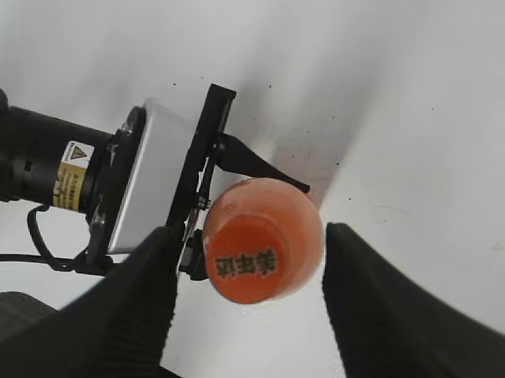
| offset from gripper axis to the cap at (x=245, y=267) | left: 2 millimetres / down: 9 millimetres |
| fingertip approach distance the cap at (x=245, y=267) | 6 millimetres |
